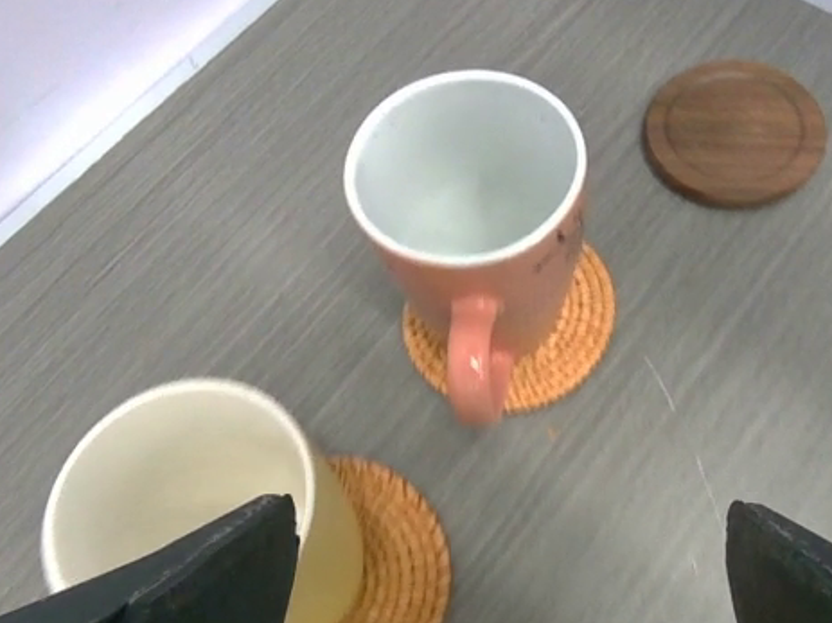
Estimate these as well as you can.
The lateral shift required before the jaws line up with the salmon mug at (471, 189) is 0.018 metres left.
For the fingers to line up with the yellow mug at (184, 487), the hand should shift 0.111 metres left.
Ignoring sideways offset, the salmon mug at (471, 189) is ahead of the fingertips along the gripper's axis by 0.195 metres.
